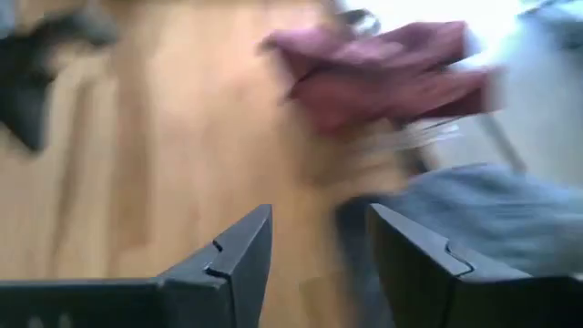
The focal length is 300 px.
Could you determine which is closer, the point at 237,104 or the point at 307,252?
the point at 307,252

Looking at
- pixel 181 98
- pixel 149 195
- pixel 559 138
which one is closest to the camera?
pixel 149 195

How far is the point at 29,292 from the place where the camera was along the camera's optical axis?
0.111 ft

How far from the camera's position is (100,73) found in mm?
398

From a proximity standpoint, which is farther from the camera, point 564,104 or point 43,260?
point 564,104

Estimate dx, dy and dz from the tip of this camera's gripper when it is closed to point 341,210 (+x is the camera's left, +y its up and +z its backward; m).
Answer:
(-0.043, -0.035, -0.245)

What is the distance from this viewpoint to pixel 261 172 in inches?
14.29

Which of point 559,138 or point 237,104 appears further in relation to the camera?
point 559,138

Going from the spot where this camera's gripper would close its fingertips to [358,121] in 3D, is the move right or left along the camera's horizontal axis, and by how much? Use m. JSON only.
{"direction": "right", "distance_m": 0.040}

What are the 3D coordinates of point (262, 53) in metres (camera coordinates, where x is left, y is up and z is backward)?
(0.054, 0.180, -0.474)

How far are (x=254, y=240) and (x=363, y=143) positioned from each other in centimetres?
35.3

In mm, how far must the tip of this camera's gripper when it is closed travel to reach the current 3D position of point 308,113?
147

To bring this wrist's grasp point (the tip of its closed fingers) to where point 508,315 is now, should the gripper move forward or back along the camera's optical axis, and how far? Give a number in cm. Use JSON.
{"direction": "back", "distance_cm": 6.3}

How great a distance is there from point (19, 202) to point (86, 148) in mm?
80

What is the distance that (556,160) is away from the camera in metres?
1.54

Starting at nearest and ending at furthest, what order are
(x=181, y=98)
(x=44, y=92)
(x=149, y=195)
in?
1. (x=44, y=92)
2. (x=149, y=195)
3. (x=181, y=98)

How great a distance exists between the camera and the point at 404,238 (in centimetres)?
7.8

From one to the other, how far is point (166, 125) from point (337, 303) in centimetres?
29.2

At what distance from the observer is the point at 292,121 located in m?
0.41

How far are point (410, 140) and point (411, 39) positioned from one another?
7.31 inches

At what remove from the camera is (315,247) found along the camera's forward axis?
12.86 inches

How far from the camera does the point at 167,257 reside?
0.29m

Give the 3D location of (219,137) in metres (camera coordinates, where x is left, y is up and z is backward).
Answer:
(0.098, 0.036, -0.378)

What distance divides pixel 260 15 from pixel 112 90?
0.923 feet

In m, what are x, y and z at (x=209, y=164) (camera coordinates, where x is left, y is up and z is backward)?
(0.105, 0.001, -0.355)

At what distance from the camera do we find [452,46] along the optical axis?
10.36 inches

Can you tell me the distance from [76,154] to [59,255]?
115mm
